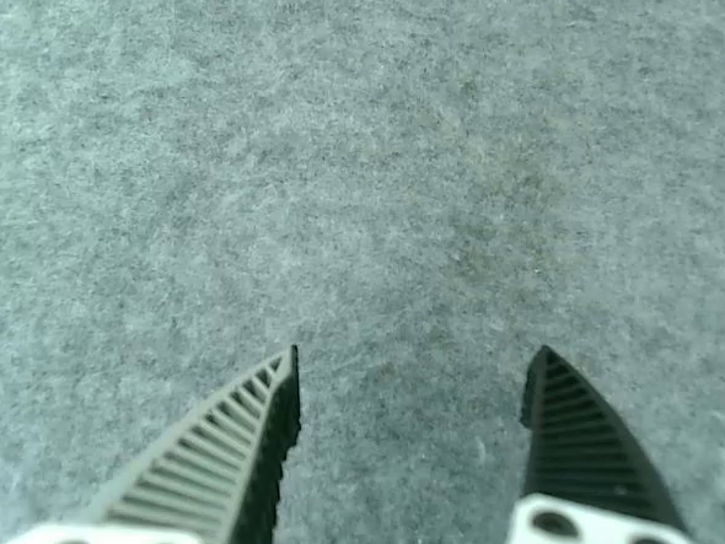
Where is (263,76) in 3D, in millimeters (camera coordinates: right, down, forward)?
(-39, -77, 219)

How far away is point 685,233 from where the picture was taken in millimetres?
220

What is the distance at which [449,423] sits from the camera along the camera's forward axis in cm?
18.8

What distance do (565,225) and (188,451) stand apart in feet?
0.56

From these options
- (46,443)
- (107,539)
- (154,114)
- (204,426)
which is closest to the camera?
(107,539)

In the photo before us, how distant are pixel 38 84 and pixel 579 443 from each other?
0.22m

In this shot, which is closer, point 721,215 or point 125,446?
point 125,446

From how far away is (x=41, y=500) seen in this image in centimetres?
16.9

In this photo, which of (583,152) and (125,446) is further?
(583,152)

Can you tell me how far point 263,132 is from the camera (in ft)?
0.69

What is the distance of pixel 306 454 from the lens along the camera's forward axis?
0.591 feet

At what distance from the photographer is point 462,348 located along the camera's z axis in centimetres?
19.6

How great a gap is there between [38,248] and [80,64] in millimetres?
75

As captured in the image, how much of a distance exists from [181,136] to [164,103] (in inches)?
0.62

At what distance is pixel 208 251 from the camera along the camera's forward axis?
0.20 m

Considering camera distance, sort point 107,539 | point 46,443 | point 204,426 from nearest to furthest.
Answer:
1. point 107,539
2. point 204,426
3. point 46,443

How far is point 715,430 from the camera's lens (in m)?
0.20

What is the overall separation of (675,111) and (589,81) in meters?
0.04

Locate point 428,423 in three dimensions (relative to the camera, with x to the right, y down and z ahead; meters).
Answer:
(0.022, 0.051, 0.188)

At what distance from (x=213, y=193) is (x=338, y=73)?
7.2 cm

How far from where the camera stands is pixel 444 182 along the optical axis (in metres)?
0.21

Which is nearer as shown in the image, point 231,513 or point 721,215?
point 231,513

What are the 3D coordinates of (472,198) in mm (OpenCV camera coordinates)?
(42, -28, 214)
